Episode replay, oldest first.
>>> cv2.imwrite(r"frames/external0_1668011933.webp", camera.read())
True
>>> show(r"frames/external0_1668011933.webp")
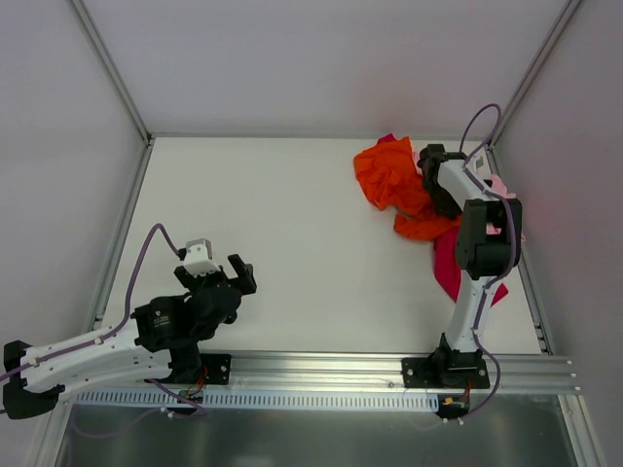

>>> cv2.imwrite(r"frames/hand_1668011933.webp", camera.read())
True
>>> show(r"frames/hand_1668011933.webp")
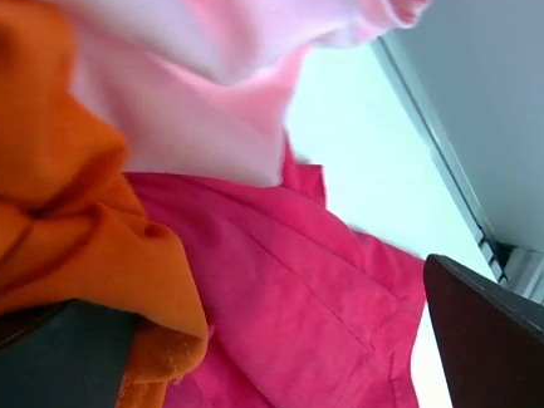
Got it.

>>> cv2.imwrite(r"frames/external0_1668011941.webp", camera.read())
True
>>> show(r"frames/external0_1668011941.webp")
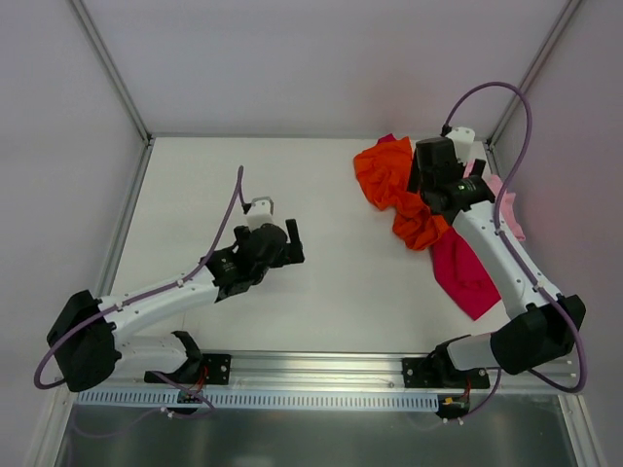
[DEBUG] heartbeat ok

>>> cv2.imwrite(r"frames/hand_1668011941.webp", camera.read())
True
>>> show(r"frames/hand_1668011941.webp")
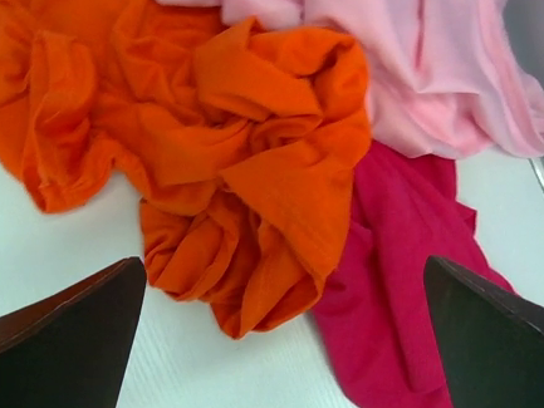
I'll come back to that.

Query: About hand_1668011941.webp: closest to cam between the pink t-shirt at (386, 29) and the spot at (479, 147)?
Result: The pink t-shirt at (386, 29)
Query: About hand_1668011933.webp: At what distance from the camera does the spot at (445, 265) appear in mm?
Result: Approximately 135 mm
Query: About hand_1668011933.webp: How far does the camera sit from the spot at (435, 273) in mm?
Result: Approximately 142 mm
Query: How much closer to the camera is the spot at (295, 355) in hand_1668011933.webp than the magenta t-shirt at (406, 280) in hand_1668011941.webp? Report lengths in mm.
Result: 136 mm
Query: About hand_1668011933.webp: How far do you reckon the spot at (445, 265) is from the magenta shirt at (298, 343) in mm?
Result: Approximately 105 mm
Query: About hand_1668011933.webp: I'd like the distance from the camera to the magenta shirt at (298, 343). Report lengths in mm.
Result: Approximately 222 mm
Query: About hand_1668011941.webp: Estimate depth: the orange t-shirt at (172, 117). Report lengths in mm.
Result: Approximately 344 mm
